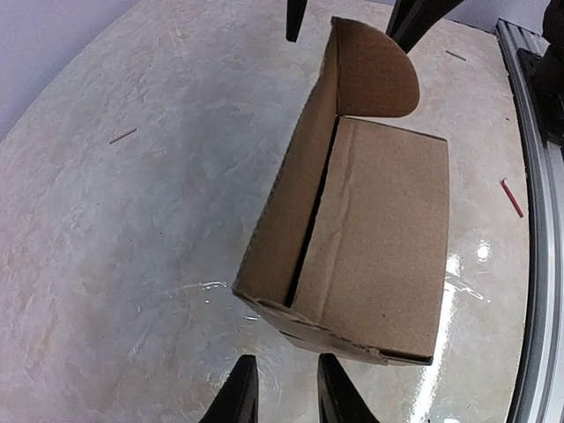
Sideways direction for the thin stick at (134, 129) to reach alignment with the gripper, in image terms: right.
Pushing the thin stick at (134, 129) to the box at (341, 270) moves it, in depth from the camera, closer
To line the box at (341, 270) up with the gripper, the robot's other arm would have to move it in this image to the left.
The vertical direction in the image that takes the gripper toward the box at (341, 270) is up.
The vertical direction in the picture that takes the thin stick at (134, 129) to the box at (341, 270) is down.
